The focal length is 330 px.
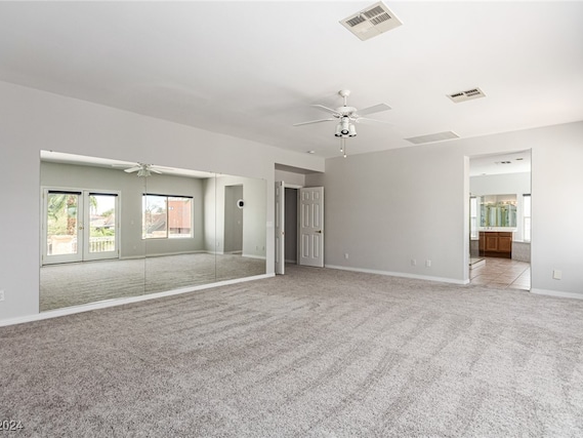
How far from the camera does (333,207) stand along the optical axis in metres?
8.46

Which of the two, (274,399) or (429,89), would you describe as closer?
(274,399)

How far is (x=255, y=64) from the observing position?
3418 millimetres

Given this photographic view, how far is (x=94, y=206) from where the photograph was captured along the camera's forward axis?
478 cm

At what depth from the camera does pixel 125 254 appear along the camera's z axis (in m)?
5.10

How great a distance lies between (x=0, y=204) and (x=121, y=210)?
1.43 m

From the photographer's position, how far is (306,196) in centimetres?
885

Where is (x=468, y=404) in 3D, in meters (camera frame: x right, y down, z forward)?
(1.21, 1.27, 2.26)

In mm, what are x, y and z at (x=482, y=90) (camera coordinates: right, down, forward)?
(2339, -1572, 4060)

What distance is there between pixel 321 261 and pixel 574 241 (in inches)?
200

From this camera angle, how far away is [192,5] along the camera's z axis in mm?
2495

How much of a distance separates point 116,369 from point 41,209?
260cm

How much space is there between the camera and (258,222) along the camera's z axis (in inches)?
276

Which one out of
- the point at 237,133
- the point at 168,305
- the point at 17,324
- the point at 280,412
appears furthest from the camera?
the point at 237,133

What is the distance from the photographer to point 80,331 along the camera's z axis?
12.0 ft

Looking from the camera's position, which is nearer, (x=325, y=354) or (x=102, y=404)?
(x=102, y=404)

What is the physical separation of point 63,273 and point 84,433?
3.17 meters

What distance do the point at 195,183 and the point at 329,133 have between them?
2.59 metres

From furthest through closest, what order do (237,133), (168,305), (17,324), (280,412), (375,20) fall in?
(237,133) > (168,305) > (17,324) > (375,20) > (280,412)

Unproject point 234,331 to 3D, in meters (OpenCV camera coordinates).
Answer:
(-0.64, 1.25, 3.69)

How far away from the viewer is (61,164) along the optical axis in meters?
4.35

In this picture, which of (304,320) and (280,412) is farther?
(304,320)

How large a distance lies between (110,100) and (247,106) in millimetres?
1825
